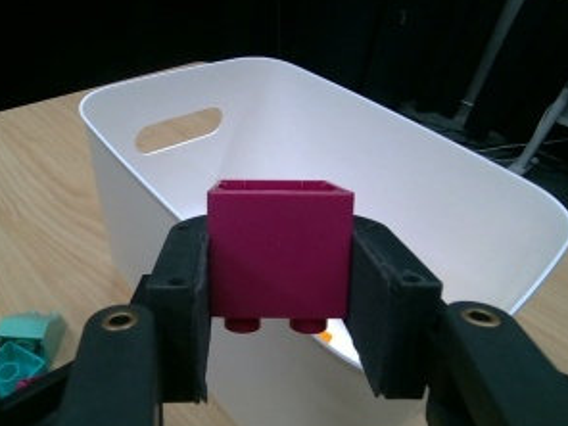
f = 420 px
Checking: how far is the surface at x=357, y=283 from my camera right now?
9.0 centimetres

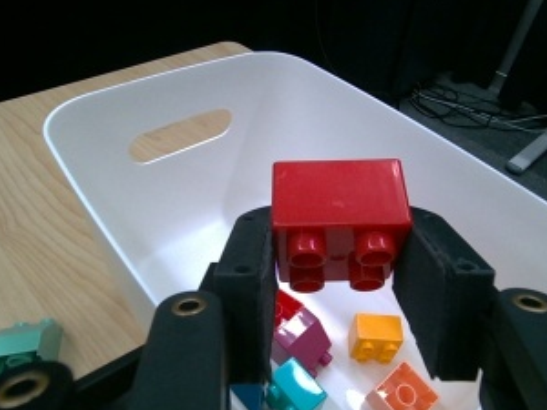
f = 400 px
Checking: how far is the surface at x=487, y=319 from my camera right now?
6.9 centimetres

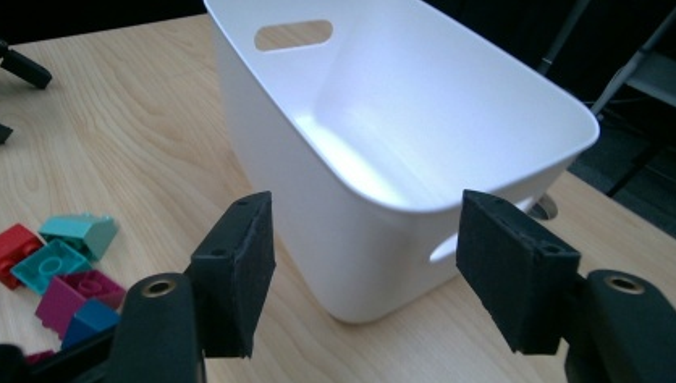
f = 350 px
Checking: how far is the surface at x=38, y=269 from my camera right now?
24.0 centimetres

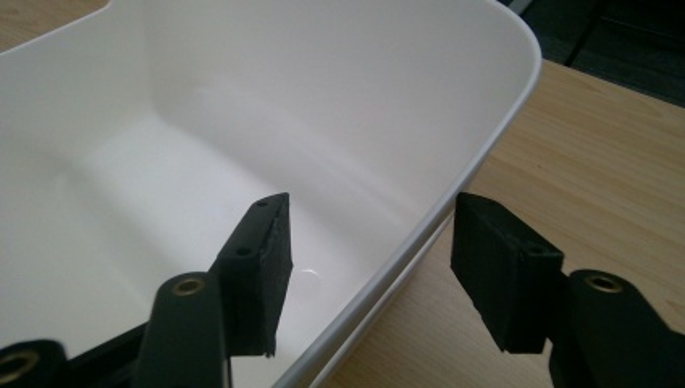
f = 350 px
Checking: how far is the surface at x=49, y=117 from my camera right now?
24.6 centimetres

